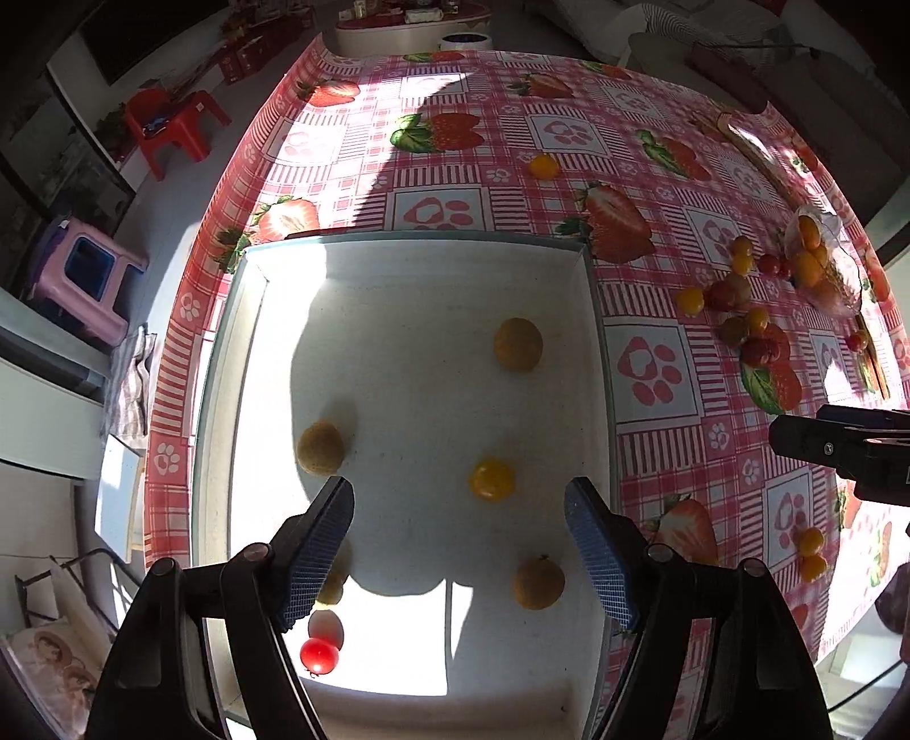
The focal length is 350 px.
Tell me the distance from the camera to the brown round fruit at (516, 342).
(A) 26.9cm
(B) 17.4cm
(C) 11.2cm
(B)
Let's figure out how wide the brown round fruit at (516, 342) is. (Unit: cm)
2.5cm
